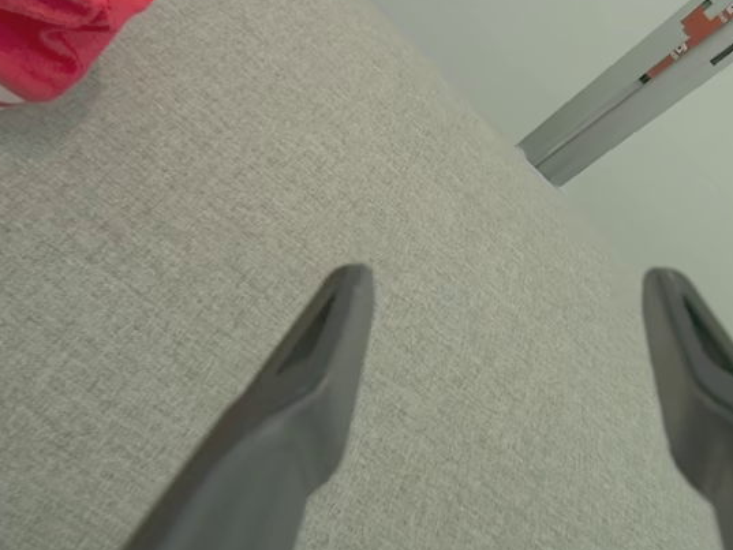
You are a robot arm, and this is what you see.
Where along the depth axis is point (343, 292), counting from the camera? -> 9.8 centimeters or so.
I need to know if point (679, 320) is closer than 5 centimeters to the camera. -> nope
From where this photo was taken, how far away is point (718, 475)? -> 7.1 centimeters or so.
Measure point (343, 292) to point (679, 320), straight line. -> Looks like 4.7 centimeters.
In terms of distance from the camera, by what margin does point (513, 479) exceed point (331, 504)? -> 4.9 centimeters behind.
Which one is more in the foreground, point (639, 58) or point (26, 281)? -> Point (26, 281) is nearer the lens.
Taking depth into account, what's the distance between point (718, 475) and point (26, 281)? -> Roughly 17.3 centimeters in a straight line.
